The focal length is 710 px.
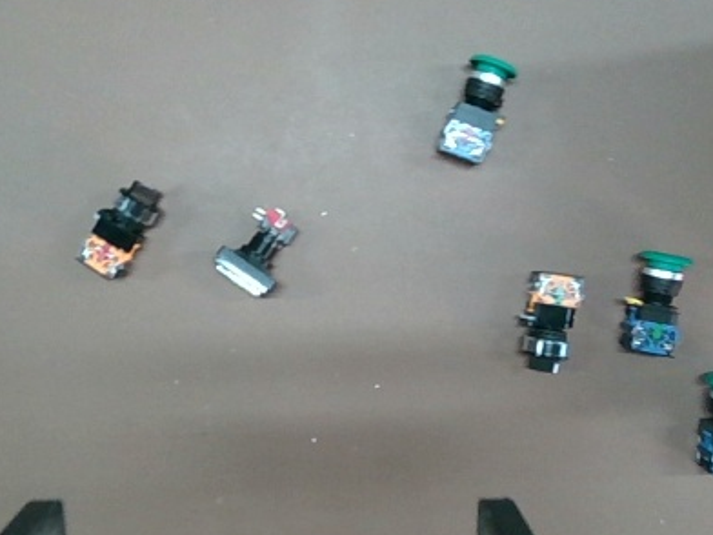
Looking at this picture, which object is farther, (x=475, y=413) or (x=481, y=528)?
(x=475, y=413)

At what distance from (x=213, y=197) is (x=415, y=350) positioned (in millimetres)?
204

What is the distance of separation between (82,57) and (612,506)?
0.562 meters

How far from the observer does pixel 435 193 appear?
56.6 cm

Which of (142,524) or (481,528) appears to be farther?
(142,524)

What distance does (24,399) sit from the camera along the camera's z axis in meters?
0.564

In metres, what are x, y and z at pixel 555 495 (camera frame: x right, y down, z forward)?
(0.161, 0.185, 0.580)

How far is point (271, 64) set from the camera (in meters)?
0.557

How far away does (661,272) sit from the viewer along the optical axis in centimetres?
55.3

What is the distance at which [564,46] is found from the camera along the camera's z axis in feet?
1.848

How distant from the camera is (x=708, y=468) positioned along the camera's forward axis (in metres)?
0.568

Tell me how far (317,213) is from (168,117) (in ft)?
0.468

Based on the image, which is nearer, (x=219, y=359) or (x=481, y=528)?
(x=481, y=528)

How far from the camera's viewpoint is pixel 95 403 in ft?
1.858

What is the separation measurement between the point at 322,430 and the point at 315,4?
0.341m

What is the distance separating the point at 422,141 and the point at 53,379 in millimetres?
358

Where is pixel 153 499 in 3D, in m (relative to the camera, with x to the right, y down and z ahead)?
(-0.168, 0.192, 0.571)

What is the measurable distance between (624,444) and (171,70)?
0.473 metres

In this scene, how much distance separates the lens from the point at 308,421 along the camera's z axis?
0.572 meters

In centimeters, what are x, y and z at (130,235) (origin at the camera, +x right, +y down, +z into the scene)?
(-17.6, -2.5, 53.8)

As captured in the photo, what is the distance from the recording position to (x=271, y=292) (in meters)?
0.565
